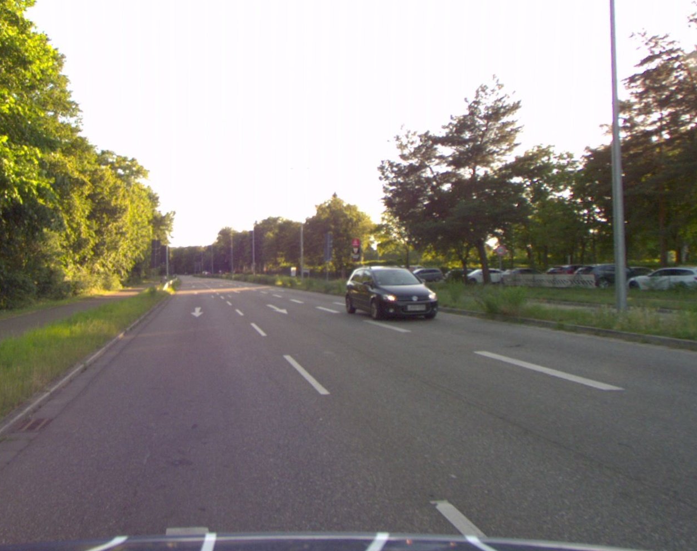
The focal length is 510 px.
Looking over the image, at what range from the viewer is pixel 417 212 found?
46318 millimetres

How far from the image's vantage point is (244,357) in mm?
9719

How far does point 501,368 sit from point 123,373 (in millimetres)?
6170

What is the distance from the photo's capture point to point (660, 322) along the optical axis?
12.3 metres

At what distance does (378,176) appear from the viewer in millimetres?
41300

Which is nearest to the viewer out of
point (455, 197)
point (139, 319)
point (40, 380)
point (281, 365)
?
point (40, 380)

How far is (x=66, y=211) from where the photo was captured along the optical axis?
25042 millimetres

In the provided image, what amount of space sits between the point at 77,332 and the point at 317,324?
7.23 meters

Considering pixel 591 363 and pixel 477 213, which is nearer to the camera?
pixel 591 363

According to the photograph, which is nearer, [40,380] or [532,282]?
[40,380]

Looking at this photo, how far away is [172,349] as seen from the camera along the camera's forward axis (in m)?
10.5

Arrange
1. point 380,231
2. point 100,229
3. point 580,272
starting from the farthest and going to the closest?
point 380,231
point 580,272
point 100,229

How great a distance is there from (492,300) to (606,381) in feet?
23.8

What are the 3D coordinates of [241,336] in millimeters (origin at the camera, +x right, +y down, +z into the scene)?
(-2781, 1562, 12643)

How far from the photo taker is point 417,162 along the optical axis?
41626 millimetres

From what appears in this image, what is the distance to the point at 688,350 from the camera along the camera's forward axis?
10198 millimetres

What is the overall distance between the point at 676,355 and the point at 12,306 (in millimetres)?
19837

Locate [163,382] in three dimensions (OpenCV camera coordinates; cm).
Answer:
(-288, 167, 745)

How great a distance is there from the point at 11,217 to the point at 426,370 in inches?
551

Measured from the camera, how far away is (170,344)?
448 inches

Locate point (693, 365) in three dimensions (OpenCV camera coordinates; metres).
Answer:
(5.05, 1.41, 9.62)

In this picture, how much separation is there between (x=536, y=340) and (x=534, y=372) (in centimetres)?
361

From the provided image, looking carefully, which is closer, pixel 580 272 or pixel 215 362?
pixel 215 362
